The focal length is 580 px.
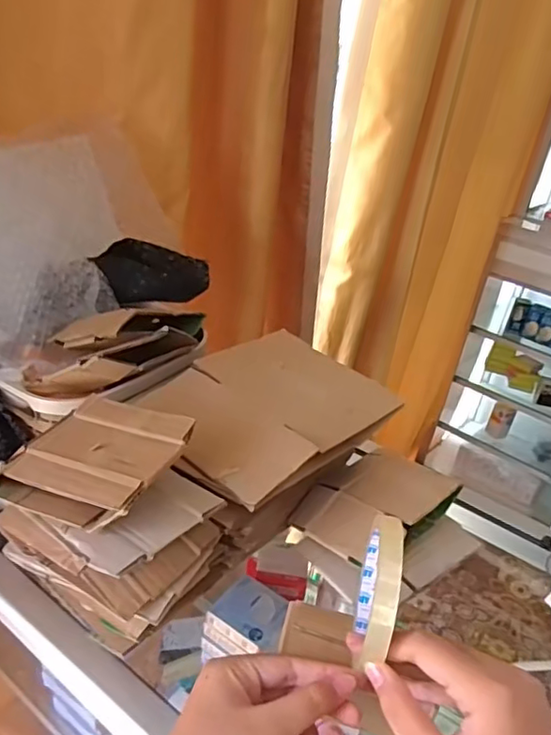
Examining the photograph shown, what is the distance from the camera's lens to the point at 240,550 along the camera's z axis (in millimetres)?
468

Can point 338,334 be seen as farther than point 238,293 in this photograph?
Yes

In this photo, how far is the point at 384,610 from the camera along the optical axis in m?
0.309

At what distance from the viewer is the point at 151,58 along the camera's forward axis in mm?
743

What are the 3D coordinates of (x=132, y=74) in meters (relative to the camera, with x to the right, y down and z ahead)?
(-0.177, -0.357, 0.745)

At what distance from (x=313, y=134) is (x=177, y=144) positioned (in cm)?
21.4

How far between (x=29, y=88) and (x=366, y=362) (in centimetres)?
91.9

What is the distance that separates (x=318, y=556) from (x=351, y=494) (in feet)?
0.207

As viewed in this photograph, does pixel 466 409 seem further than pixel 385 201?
Yes

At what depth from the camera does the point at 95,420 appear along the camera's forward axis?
0.435 meters

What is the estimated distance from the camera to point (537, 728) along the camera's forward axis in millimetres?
273

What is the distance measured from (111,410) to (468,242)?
1309mm

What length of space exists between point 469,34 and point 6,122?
2.684 ft

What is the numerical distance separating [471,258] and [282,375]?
1204 mm

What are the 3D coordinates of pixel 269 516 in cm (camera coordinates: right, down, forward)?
(-0.5, 12.8, 48.7)

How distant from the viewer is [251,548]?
474mm

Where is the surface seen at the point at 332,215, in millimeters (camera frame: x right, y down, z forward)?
(115, -303, 1212)

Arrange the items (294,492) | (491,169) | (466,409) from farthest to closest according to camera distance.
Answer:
(466,409) > (491,169) > (294,492)

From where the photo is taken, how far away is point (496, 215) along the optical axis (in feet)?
5.293

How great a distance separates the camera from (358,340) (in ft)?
4.304

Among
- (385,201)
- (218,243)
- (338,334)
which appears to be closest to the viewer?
(218,243)

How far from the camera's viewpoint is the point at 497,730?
27.2 cm

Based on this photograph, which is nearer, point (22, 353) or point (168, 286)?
point (22, 353)
